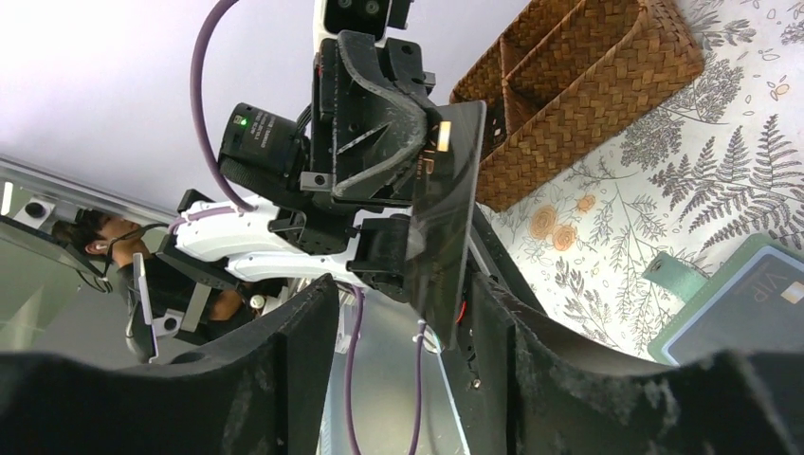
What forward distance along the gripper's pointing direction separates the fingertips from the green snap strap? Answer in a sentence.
Only counting the approach direction, the green snap strap is forward of the fingertip plane by 7.6 cm.
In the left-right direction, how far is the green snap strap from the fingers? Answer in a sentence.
Measured sideways from the fingers, the position of the green snap strap is 18.1 cm right.
